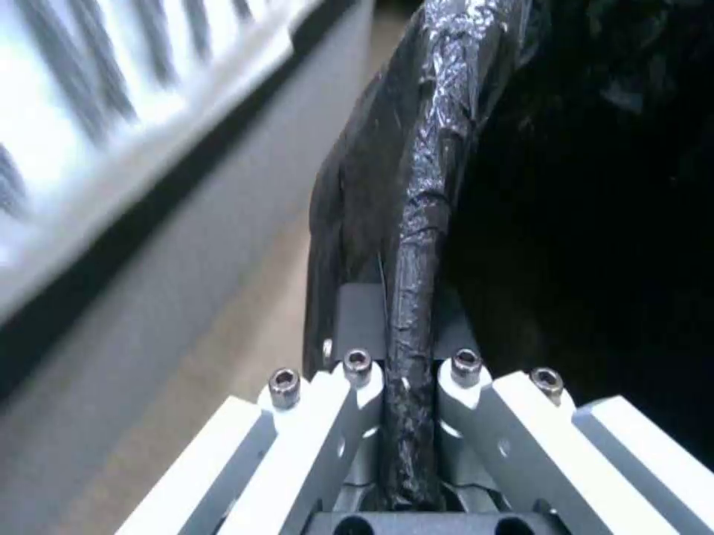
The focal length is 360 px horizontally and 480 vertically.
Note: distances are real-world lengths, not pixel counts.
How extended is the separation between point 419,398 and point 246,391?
0.47 m

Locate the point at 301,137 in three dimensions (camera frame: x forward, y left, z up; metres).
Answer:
(0.661, 0.102, 0.180)

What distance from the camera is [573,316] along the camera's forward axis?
22.4cm

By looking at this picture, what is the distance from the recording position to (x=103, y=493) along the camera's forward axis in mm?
430

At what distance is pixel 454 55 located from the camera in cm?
10.7

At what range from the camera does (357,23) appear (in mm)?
824

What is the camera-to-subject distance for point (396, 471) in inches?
3.57

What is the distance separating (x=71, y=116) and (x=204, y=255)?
29.5cm

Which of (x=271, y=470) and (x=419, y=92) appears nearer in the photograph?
(x=271, y=470)

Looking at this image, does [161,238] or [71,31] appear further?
[161,238]

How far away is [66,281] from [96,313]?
0.06 metres

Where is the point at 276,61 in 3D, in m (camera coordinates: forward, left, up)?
(0.449, 0.101, 0.194)

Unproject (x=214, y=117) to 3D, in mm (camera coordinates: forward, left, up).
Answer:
(380, 150, 120)

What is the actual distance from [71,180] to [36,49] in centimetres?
5.9

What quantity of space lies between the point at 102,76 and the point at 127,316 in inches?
9.59

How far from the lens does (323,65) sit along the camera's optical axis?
0.69 meters

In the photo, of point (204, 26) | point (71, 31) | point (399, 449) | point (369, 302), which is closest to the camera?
point (399, 449)

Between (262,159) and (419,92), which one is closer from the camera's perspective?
(419,92)

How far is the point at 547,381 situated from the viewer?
0.09 m

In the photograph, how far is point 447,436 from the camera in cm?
9.2

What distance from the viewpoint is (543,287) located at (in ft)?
0.74

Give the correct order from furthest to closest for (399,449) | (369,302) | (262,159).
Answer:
(262,159)
(369,302)
(399,449)

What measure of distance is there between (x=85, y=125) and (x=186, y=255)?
25.5 cm
